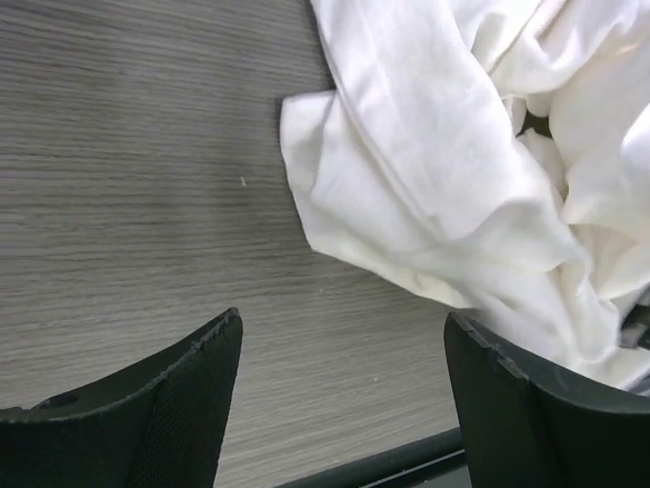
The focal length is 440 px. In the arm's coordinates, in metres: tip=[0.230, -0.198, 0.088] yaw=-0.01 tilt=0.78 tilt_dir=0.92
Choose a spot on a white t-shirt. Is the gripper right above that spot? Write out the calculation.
White t-shirt: at (445, 167)
Going straight down, the gripper lands at: (269, 270)
Gap right in the image ≈ 0.074 m
Gap up in the image ≈ 0.049 m
Image right, in the arm's axes = (cos(yaw), sin(yaw)) = (cos(-0.01), sin(-0.01)) = (1.000, -0.010)
Image up, in the arm's axes = (-sin(yaw), cos(yaw)) = (0.010, 1.000)
Move = gap right × image right + gap up × image up = 0.074 × (1.000, -0.010) + 0.049 × (0.010, 1.000) = (0.074, 0.048) m
New position = tip + move = (0.230, -0.198) + (0.074, 0.048) = (0.304, -0.150) m
Distance to move = √(0.074² + 0.048²) = 0.088 m
Lined up (within 0.02 m)? 0.088 ≥ 0.02, so no
